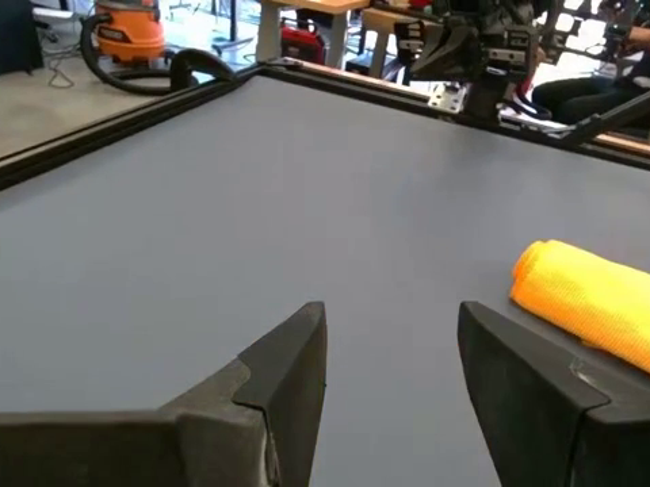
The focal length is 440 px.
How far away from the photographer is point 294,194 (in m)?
0.45

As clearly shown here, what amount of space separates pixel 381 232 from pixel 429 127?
32.8cm

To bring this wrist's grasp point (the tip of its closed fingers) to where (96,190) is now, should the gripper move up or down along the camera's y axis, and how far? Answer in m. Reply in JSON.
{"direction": "up", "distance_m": 0.068}

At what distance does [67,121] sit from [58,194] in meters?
2.21

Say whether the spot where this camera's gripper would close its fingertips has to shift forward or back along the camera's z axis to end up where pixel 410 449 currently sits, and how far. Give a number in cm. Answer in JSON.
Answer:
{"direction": "forward", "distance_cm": 12.0}

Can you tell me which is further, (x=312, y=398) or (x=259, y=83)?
(x=259, y=83)

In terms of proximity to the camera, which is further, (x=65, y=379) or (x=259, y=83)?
(x=259, y=83)

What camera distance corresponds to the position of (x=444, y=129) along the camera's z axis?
2.209 feet

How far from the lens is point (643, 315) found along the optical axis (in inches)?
11.24

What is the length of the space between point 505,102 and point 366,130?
226 mm

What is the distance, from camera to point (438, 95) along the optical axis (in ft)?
2.35

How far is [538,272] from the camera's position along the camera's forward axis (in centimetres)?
32.3

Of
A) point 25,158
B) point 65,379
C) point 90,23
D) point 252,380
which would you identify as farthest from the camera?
point 90,23

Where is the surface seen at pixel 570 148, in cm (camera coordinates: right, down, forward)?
(37.4, -14.5, 64.2)

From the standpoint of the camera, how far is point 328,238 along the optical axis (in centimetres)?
39.0

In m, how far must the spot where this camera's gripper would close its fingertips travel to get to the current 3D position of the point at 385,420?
0.16

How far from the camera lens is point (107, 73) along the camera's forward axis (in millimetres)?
2685

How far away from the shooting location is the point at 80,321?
10.83 inches

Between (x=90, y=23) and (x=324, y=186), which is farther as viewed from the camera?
(x=90, y=23)

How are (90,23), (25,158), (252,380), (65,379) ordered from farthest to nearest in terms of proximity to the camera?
(90,23) > (25,158) > (65,379) > (252,380)

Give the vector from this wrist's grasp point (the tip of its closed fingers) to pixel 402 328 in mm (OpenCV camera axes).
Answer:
(38, 40, 198)

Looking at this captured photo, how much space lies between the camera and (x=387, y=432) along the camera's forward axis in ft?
0.78

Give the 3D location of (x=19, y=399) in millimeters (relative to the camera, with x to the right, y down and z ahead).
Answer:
(-153, 79, 227)

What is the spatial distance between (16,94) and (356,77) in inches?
96.27

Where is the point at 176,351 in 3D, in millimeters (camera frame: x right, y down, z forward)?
(-87, 64, 265)

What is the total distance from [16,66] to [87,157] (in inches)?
114.01

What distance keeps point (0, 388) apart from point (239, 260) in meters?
0.16
